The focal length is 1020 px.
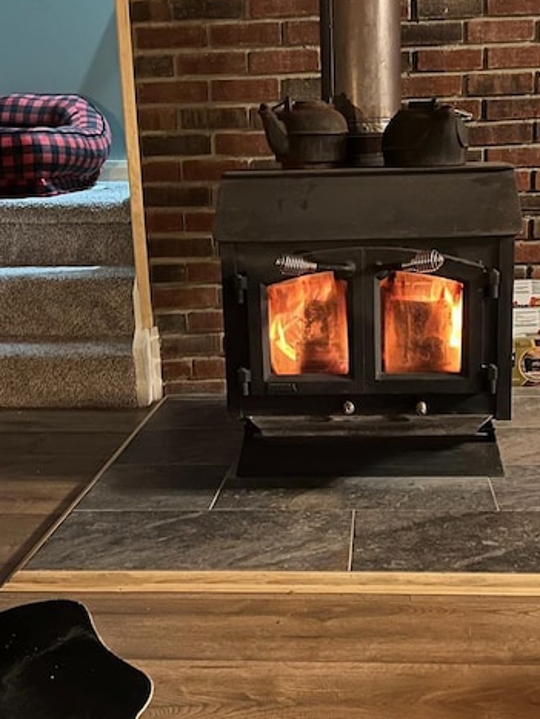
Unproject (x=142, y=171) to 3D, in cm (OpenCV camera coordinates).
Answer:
(-39, -57, 313)

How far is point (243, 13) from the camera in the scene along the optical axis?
302 cm

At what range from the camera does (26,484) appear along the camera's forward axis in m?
2.55

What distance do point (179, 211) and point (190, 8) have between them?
596mm

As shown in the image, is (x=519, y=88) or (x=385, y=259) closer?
(x=385, y=259)

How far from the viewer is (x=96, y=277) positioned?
11.1 feet

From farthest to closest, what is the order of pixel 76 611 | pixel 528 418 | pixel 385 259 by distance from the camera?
pixel 528 418 > pixel 385 259 > pixel 76 611

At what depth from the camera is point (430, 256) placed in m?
2.22

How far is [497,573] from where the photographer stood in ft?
6.28

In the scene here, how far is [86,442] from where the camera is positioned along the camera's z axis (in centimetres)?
285

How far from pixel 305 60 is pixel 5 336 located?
4.41 feet

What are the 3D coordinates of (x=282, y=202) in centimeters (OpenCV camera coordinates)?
(3, -35, 226)

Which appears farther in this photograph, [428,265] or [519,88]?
[519,88]

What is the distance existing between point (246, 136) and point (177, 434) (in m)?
0.94

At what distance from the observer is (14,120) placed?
4352mm

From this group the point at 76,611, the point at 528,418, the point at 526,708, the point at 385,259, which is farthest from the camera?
the point at 528,418

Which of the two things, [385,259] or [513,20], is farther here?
[513,20]

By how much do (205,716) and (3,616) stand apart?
52 centimetres

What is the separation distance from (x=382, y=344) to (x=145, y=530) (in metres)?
0.66

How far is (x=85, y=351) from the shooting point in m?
3.24

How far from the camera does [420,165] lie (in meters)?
2.28

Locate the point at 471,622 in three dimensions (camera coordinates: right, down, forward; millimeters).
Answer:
(351, 458, 1761)

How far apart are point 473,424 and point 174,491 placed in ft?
2.35
